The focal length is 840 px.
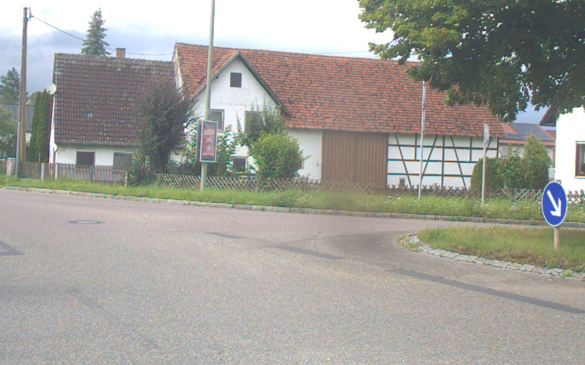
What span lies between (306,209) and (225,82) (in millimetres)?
27157

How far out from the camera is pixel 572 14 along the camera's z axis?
1605 centimetres

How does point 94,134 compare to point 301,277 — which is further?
point 94,134

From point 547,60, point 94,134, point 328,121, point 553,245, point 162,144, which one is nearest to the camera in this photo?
point 553,245

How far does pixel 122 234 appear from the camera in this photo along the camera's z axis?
15.3 metres

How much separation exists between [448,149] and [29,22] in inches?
1061

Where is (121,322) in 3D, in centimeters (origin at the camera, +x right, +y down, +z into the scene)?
(-149, 117, 737)

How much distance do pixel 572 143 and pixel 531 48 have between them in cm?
2603

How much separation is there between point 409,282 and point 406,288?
1.45 ft

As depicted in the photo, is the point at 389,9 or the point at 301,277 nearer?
the point at 301,277

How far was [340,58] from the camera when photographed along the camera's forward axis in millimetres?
55858

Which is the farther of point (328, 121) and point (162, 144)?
point (328, 121)

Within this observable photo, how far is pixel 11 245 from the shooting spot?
13001mm

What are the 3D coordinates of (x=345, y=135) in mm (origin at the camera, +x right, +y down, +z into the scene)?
(3227, -2764, 51827)

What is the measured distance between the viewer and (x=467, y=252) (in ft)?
41.1

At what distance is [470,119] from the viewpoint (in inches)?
2168

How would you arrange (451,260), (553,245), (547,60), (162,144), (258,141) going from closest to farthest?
1. (451,260)
2. (553,245)
3. (547,60)
4. (162,144)
5. (258,141)

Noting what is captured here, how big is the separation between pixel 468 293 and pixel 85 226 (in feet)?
31.7

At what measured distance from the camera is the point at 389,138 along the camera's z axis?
52668mm

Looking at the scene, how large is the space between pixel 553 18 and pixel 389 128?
3798 cm

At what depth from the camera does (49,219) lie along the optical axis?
18.2 metres

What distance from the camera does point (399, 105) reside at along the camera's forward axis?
54.1 metres

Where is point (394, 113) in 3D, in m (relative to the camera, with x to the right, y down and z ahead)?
(6.43, -4.15, 53.37)
